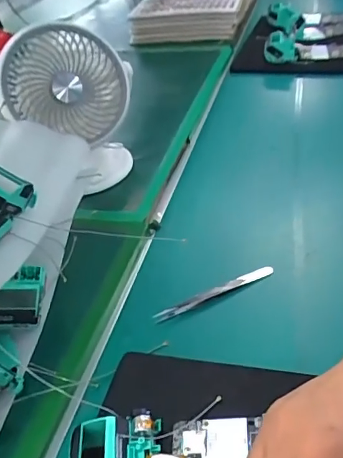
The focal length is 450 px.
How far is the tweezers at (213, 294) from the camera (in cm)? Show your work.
Edge pixels: (154, 319), (273, 268)
Physical size parallel to the image plane ≈ 12.9 cm
Size in pixels = √((273 − 154)² + (319 − 268)²) = 129 px
Depth = focal length × physical size / size in pixels = 450 × 12.9 / 129 = 45.0 cm
